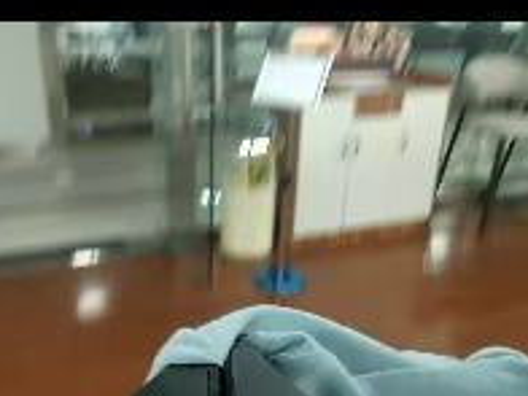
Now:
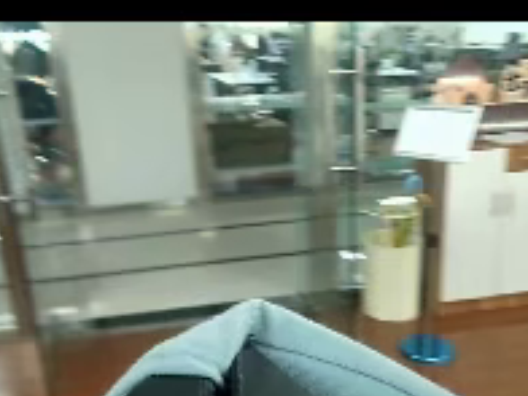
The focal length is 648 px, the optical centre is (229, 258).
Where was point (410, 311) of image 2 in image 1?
[265, 246]
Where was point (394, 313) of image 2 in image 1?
[250, 249]
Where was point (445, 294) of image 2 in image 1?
[297, 230]
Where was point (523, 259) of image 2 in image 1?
[370, 193]
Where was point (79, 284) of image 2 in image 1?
out of view
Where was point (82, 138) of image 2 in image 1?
out of view
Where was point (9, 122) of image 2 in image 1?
out of view
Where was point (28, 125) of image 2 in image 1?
out of view
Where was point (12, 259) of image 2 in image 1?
out of view
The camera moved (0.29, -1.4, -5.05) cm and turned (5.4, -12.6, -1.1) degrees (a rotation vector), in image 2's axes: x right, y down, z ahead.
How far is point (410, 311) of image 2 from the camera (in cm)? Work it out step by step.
In image 1: (265, 246)
Lens distortion: small
With the camera's turn undone = (265, 246) rotated by (-5.4, 12.6, 1.1) degrees = (412, 310)
Disparity in x = 412 - 410 = 2 px, too small to triangulate
Depth by eye ≈ 307.2 cm
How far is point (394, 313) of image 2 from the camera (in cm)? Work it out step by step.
In image 1: (250, 249)
Lens distortion: small
With the camera's turn undone = (250, 249) rotated by (-5.4, 12.6, 1.1) degrees = (396, 313)
Disparity in x = 396 - 394 = 2 px, too small to triangulate
Depth by eye ≈ 307.8 cm
